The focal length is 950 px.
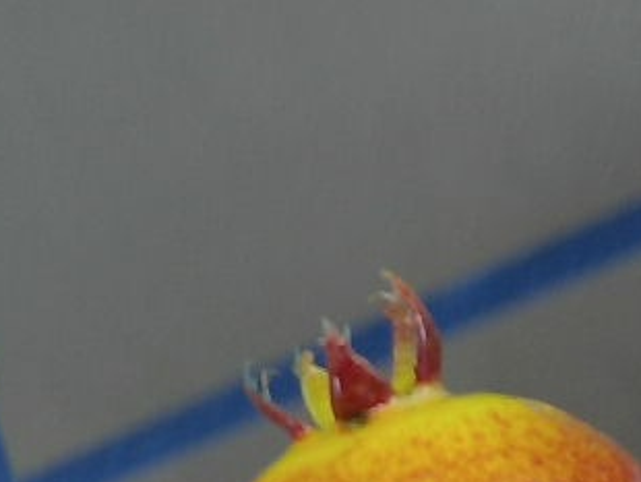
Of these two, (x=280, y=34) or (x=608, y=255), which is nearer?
(x=608, y=255)

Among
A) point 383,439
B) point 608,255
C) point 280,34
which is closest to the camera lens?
point 383,439

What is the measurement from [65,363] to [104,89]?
0.07 m

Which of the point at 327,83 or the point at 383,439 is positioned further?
the point at 327,83

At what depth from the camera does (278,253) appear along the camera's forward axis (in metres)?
0.23

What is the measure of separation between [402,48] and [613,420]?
0.309 ft

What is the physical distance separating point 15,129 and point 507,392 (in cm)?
13.8

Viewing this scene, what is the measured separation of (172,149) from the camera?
23.4cm

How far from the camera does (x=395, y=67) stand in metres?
0.22

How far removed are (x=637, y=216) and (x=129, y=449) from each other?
131 mm

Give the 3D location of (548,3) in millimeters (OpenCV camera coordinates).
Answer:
(51, -53, 208)

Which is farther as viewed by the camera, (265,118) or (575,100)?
(265,118)

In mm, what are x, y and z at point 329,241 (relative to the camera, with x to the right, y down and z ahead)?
(2, 0, 223)

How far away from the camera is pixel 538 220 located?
0.21 meters

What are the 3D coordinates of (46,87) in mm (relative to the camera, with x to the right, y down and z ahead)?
(-69, -39, 243)

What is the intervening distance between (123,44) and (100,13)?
0.034ft

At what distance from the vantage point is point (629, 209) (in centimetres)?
20.3

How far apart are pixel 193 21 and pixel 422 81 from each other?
0.06m

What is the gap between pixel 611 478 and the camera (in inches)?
5.01

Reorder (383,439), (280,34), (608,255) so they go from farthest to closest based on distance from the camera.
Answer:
1. (280,34)
2. (608,255)
3. (383,439)

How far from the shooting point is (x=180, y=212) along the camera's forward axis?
0.23 metres

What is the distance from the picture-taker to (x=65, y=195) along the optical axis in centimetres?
24.2

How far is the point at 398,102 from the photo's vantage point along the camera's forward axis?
0.714 feet
